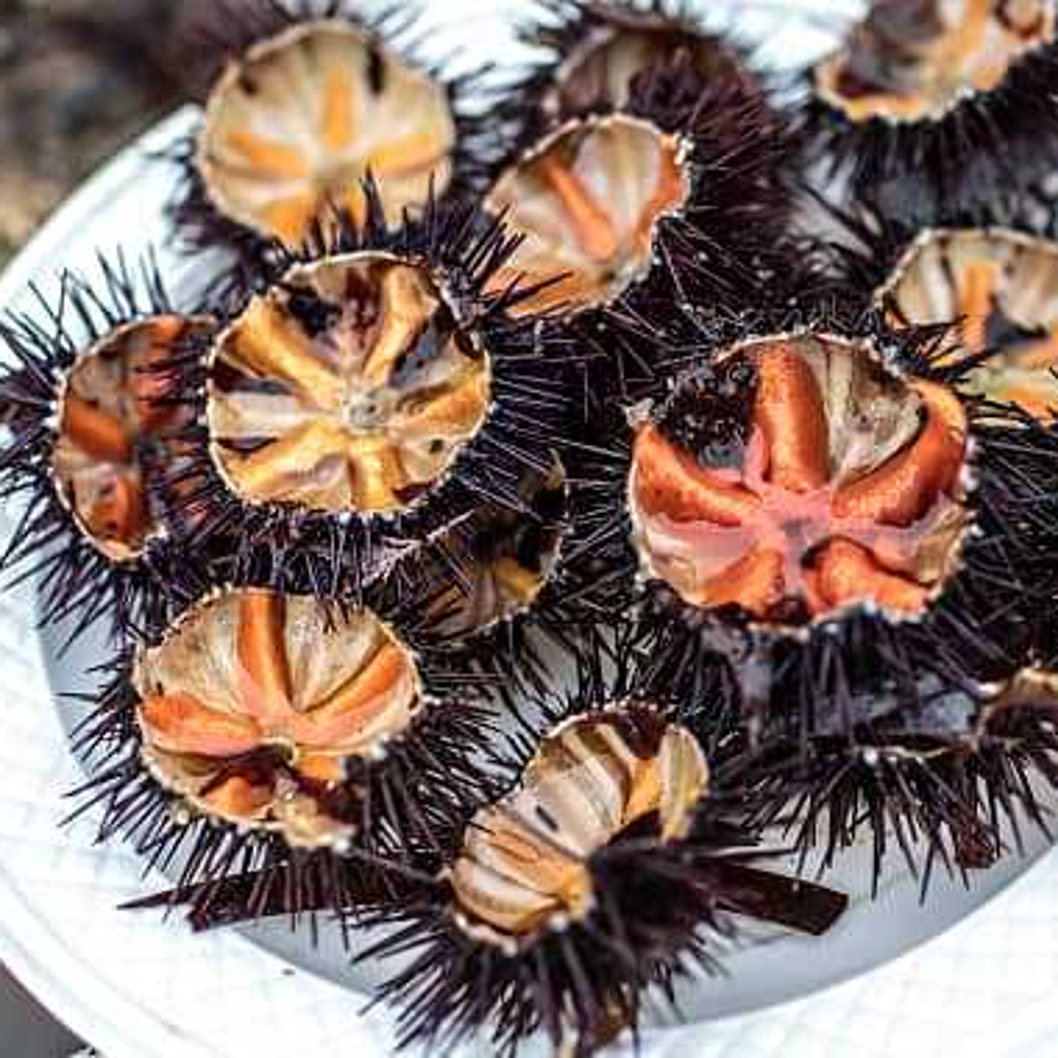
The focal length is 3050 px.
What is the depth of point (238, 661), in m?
0.446
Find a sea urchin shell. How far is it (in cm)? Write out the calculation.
Pixel: (808, 488)
Opposite edges: (636, 524), (967, 452)
Span in pixels = sqrt((967 - 636)^2 + (524 - 452)^2) = 339 px
Actual span ≈ 4.9 cm
Depth = focal length * actual span / span in pixels = 3050 * 4.9 / 339 = 44.1 cm
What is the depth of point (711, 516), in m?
0.438
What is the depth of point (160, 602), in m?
0.451
